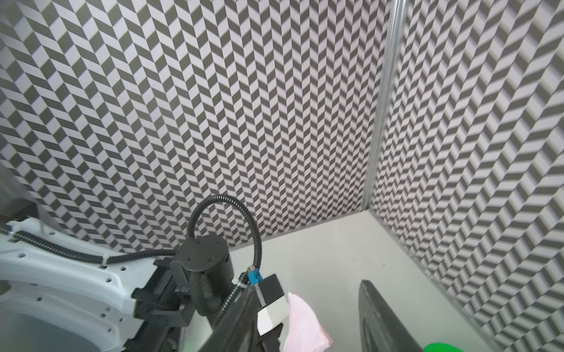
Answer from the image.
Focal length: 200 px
Between point (506,83) and point (455,50), the nearer to the camera turns out to be point (506,83).
The image puts point (353,81) at a depth of 615 millimeters.
From the lens, point (353,145) is about 729 millimeters away.
Of point (141,174) and point (120,292), the shallower in depth is point (120,292).
